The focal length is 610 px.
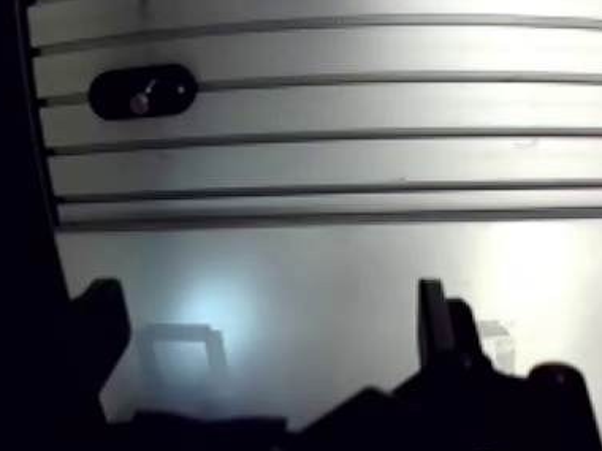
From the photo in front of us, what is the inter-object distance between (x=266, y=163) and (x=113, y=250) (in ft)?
0.60

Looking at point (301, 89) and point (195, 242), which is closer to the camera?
point (301, 89)

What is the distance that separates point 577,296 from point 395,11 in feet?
1.07

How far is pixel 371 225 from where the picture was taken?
1.803 ft

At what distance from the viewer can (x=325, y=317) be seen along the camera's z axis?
0.59 metres

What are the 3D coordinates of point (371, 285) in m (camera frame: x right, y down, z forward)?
(0.066, 0.057, 0.572)

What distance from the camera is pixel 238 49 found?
512mm

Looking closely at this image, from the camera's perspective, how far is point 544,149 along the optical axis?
514mm

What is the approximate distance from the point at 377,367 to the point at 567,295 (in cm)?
20.7

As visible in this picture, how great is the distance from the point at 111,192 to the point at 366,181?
0.25 meters

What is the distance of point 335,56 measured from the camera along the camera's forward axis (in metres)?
0.51

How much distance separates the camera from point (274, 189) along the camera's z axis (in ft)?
1.83

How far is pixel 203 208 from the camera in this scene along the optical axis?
1.873ft

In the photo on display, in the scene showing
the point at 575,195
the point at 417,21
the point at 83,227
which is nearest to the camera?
the point at 417,21

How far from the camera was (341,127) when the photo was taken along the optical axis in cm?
52.8

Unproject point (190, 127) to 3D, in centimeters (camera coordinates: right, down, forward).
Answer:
(-10.1, -8.9, 54.3)

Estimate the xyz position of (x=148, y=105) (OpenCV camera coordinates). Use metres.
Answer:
(-0.129, -0.099, 0.489)

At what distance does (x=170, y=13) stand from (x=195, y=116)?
0.316ft

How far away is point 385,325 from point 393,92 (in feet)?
0.74

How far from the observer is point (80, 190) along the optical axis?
579 mm

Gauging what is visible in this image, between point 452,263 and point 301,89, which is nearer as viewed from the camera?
point 301,89

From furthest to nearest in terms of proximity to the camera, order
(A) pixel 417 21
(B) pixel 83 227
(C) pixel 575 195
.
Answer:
(B) pixel 83 227
(C) pixel 575 195
(A) pixel 417 21

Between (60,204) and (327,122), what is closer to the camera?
(327,122)
